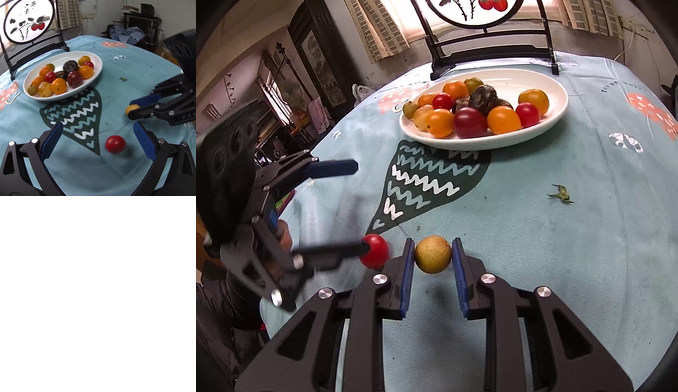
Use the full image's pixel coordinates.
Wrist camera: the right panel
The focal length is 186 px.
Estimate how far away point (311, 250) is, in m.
0.092
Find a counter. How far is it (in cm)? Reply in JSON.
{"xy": [572, 241], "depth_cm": 10.6}
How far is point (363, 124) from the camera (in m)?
0.406
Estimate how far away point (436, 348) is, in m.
0.096
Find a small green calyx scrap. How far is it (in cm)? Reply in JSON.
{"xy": [561, 192], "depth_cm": 13.1}
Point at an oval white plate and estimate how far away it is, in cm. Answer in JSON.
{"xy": [552, 120], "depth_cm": 14.7}
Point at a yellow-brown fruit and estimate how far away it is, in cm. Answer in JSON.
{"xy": [433, 254], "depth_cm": 11.0}
